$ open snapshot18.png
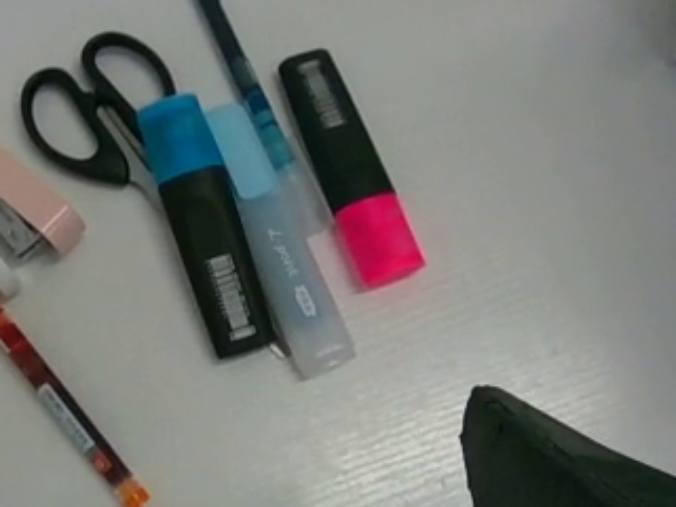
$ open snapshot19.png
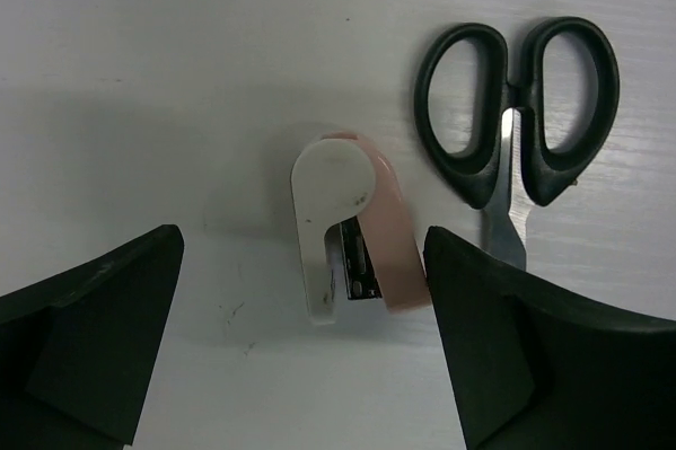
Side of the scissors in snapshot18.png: left.
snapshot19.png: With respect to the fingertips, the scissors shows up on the right side of the frame.
